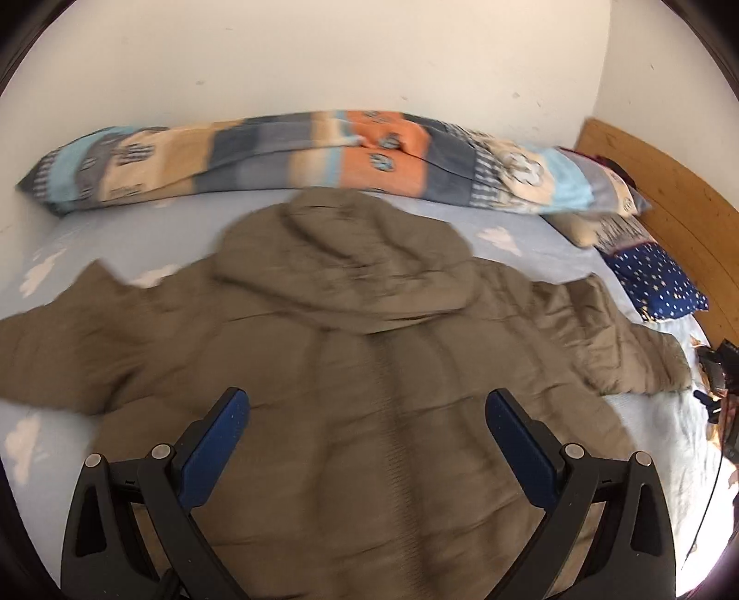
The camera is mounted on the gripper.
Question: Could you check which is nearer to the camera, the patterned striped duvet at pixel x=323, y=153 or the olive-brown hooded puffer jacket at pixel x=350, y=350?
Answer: the olive-brown hooded puffer jacket

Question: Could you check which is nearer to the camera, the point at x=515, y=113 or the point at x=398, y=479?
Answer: the point at x=398, y=479

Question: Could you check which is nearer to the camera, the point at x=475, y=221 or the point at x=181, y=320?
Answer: the point at x=181, y=320

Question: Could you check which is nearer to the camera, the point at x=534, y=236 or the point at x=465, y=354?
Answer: the point at x=465, y=354

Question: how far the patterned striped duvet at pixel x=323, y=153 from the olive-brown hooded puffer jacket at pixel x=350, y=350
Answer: 43.0 cm

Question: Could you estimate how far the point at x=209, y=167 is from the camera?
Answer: 45.8 cm

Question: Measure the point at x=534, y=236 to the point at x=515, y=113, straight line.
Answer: 68.7 cm

